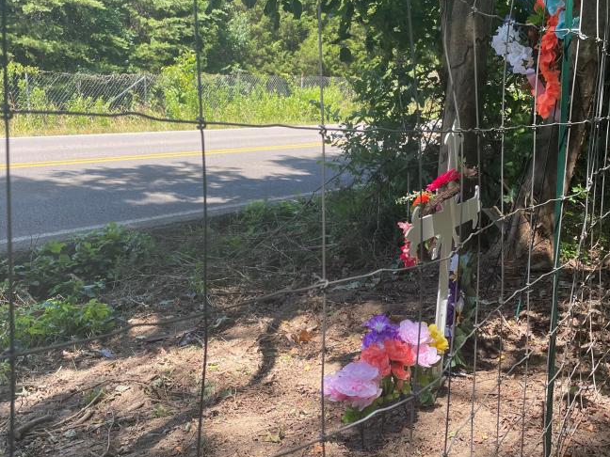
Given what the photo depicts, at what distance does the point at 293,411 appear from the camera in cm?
294

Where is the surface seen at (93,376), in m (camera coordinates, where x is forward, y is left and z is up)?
(3.35, 0.94, -0.66)

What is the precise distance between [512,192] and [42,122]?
3232mm

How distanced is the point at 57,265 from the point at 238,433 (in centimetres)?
228

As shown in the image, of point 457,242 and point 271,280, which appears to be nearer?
point 457,242

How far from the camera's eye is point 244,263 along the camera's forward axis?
489 cm

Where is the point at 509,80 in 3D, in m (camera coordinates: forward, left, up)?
(4.48, -1.23, 0.89)

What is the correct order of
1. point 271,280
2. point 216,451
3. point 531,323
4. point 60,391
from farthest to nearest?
1. point 271,280
2. point 531,323
3. point 60,391
4. point 216,451

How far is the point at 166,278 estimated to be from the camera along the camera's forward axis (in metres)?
4.55

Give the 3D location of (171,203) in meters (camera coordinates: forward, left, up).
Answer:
(6.86, 1.22, 0.23)

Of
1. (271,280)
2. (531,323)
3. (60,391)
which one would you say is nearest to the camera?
(60,391)

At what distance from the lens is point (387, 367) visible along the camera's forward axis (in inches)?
107

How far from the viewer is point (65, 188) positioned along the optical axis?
23.1ft

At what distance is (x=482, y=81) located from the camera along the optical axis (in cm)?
359

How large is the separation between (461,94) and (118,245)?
2.65 meters

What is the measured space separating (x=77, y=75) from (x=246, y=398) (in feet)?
5.43

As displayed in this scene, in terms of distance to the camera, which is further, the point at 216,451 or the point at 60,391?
the point at 60,391

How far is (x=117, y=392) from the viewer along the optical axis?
3.17 m

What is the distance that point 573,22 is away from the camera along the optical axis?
97.7 inches

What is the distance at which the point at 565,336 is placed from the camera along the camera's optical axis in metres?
3.52

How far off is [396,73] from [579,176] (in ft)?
4.30

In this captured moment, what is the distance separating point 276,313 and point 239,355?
0.59 metres

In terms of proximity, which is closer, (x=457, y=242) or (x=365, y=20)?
(x=457, y=242)
